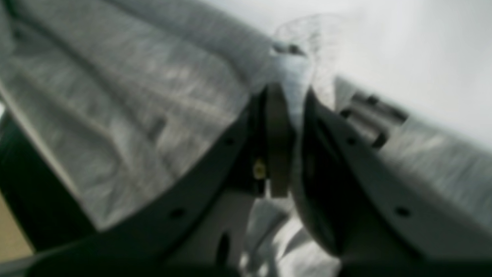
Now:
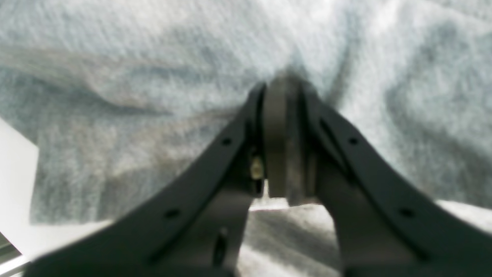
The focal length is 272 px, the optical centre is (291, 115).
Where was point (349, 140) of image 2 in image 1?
on the gripper
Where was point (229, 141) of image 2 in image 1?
on the gripper
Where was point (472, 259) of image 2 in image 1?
on the gripper
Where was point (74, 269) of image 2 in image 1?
on the gripper
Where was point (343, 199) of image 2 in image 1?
on the gripper
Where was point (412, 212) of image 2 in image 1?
on the gripper
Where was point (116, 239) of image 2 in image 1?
on the gripper
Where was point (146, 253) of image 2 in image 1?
on the gripper
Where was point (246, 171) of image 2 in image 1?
on the gripper
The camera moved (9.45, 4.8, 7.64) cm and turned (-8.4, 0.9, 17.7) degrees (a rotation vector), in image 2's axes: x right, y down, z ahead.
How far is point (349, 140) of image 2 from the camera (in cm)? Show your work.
In image 1: it moves with the camera, so can't triangulate
Estimated depth ≈ 8.4 cm
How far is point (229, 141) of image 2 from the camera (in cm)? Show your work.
In image 1: it moves with the camera, so can't triangulate
Estimated depth ≈ 8.5 cm
